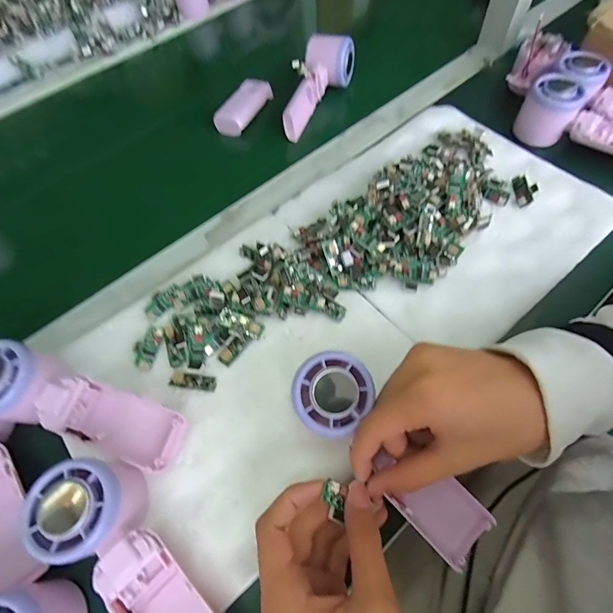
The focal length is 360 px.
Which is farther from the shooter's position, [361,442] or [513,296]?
[513,296]

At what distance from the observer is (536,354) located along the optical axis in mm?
221

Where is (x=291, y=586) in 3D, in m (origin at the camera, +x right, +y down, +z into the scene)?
(-0.008, 0.150, 0.195)

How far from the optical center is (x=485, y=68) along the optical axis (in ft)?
1.683

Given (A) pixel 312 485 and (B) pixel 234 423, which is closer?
(A) pixel 312 485

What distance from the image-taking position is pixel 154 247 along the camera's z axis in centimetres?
83.4

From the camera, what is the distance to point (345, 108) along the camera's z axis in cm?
55.3

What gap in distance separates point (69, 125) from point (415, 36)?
117.5cm

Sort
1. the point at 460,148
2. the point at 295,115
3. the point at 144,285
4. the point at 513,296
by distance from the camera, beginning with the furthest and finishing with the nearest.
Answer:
the point at 295,115 → the point at 460,148 → the point at 144,285 → the point at 513,296

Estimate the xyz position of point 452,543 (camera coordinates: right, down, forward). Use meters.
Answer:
(0.099, 0.161, 0.246)

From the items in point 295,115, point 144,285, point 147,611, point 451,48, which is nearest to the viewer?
point 147,611

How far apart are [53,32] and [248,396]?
0.660 m

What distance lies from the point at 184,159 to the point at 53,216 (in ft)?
0.977

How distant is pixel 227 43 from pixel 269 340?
66.4cm

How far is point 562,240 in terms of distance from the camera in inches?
13.96

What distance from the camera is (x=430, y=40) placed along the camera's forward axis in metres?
1.242

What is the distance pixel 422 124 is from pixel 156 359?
40.8 centimetres

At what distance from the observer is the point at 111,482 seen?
230 mm

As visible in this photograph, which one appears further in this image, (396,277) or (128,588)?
(396,277)

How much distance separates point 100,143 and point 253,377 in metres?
0.671

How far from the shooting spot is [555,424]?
0.205 metres

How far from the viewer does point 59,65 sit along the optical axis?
572 millimetres

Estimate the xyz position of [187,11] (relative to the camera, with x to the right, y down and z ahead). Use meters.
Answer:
(-0.200, -0.496, 0.611)
